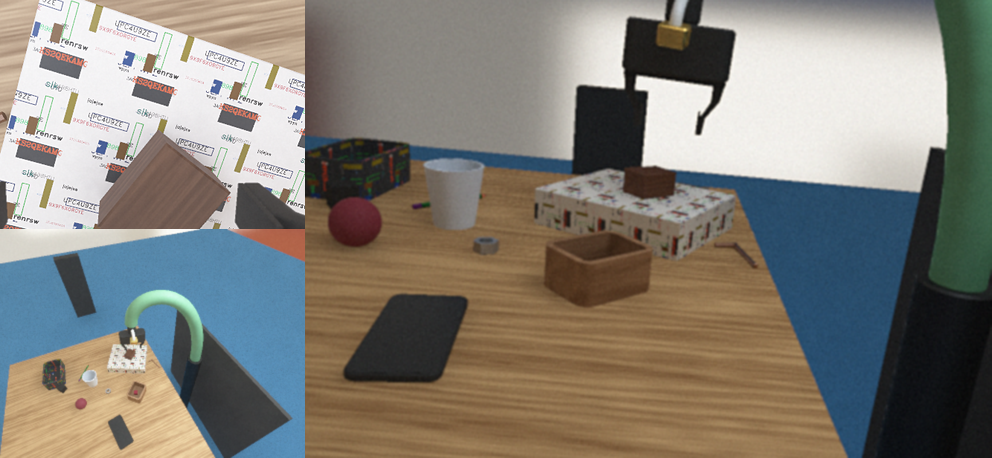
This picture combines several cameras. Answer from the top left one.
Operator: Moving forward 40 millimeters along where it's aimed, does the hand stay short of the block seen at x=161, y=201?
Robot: Yep
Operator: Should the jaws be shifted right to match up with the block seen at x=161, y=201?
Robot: Yep
